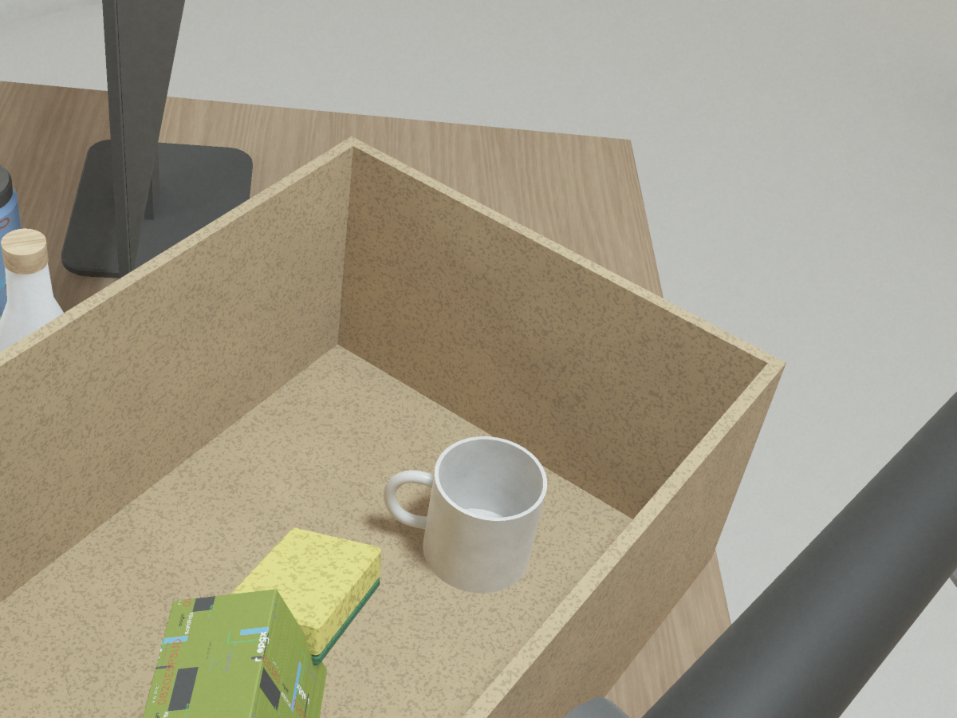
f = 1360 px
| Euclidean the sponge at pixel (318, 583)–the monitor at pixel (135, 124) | 450 mm |
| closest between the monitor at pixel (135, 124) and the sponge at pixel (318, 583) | the sponge |
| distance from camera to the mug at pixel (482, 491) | 1102 mm |
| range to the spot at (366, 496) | 1116 mm |
